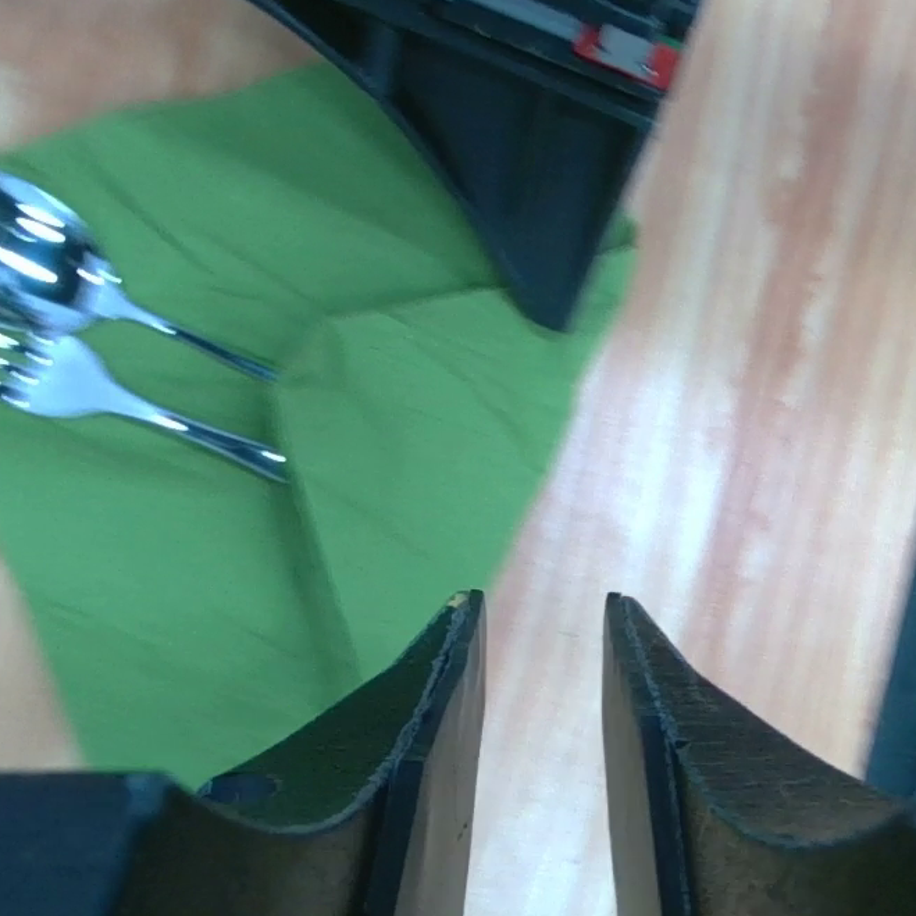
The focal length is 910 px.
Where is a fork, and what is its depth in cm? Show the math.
Location: (43, 375)
Edges: (47, 416), (78, 340)
Size in the image = √((78 − 47)² + (416 − 340)²) = 82 px
Physical size ≈ 2.1 cm
Distance = focal length × physical size ÷ size in the image = 910 × 2.1 ÷ 82 = 23.3 cm
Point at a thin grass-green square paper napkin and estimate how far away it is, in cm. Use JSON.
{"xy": [230, 591], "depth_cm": 24.0}
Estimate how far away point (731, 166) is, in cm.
28.3
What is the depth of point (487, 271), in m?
0.261
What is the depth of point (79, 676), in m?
0.231
